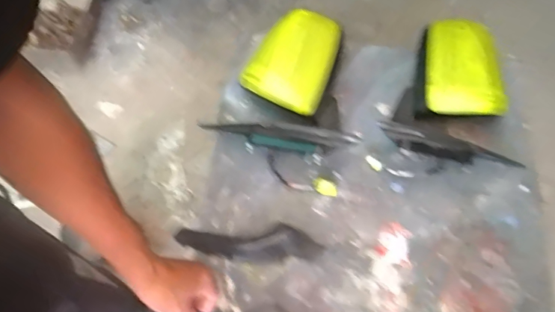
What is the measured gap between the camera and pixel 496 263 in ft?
2.16

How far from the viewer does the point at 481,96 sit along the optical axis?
64.6 centimetres

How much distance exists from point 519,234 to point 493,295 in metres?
0.11

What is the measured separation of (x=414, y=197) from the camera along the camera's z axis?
69.5 cm

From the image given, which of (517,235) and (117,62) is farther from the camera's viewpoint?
(117,62)

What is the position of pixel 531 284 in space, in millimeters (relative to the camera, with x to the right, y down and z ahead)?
(375, 190, 644)

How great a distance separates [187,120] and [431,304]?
3.247 ft

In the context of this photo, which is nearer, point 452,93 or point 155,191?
point 452,93

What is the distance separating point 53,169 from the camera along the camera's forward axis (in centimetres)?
38.5

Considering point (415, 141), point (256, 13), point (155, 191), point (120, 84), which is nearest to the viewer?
point (415, 141)

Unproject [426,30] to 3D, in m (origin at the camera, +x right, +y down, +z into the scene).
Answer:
(0.247, -0.208, 0.720)

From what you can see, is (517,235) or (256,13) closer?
(517,235)

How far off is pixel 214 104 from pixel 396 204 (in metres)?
0.85

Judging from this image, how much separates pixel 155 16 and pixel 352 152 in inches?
44.11

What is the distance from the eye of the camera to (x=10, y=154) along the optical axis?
0.36 m

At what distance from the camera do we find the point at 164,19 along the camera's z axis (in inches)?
61.42

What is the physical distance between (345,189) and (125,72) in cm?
107.6

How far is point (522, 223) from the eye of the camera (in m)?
0.68

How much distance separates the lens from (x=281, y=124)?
0.63 meters

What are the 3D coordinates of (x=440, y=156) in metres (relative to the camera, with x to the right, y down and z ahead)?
(0.247, 0.001, 0.659)

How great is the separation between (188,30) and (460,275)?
120.8 cm

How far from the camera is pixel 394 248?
2.200 feet

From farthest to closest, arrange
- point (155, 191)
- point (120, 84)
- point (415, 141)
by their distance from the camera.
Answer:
1. point (120, 84)
2. point (155, 191)
3. point (415, 141)
